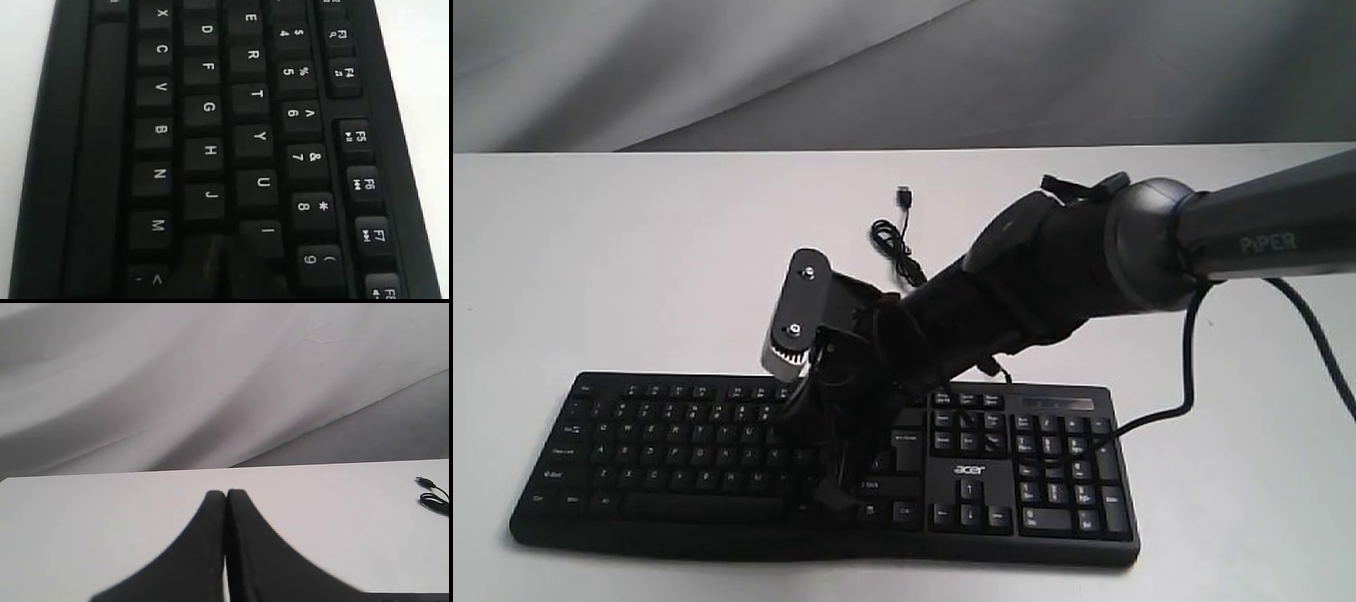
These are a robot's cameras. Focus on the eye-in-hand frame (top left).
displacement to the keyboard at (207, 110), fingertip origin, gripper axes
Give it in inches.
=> Roughly 0.2 in to the left, 1.3 in up and 2.7 in forward.
